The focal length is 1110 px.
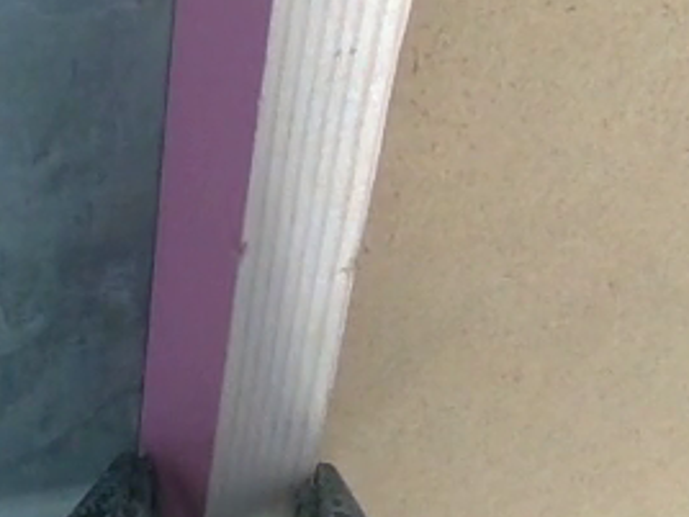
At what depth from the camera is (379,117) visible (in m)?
0.116

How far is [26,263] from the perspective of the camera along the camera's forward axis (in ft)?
0.405

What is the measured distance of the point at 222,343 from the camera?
121mm

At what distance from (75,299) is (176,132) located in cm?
2.4

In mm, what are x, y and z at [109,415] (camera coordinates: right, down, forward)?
(-31, 20, 142)

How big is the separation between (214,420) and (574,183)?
0.063 m

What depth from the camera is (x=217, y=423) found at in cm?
12.5

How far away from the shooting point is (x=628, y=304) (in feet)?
0.592

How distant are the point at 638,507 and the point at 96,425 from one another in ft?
0.405

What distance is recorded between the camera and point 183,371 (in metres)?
0.130

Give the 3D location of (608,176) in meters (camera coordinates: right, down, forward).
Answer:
(0.037, -0.011, 0.160)

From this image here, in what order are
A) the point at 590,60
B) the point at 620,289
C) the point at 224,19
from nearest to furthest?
the point at 224,19 < the point at 590,60 < the point at 620,289

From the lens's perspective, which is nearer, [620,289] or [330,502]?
[330,502]

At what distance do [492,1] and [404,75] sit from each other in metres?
0.013

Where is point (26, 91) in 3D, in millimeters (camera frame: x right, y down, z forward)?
(-32, -17, 113)

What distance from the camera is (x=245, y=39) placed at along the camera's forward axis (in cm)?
10.7

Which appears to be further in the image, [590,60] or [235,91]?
[590,60]

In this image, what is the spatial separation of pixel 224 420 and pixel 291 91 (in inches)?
1.55

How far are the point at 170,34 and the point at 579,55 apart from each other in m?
0.055

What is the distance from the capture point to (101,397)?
0.140 meters

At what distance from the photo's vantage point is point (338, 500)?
123 mm

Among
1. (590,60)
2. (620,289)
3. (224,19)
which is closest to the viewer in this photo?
(224,19)
